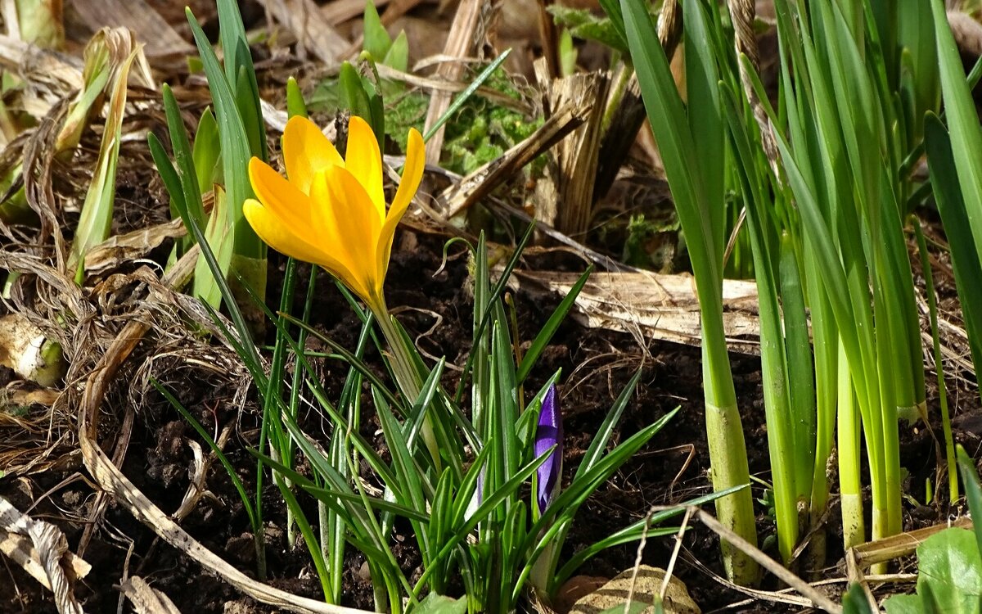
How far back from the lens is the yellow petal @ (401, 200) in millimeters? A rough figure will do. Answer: Roughly 334 millimeters
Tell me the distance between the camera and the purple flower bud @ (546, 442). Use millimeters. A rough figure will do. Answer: Roughly 384 millimeters
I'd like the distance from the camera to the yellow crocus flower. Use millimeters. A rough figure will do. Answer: Roughly 327 millimeters
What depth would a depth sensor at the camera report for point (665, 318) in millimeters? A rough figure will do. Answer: Roughly 489 millimeters
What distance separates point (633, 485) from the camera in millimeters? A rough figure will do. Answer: Roughly 431 millimeters
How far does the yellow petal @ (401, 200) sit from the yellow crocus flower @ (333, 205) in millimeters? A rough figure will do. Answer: Roughly 17 millimeters
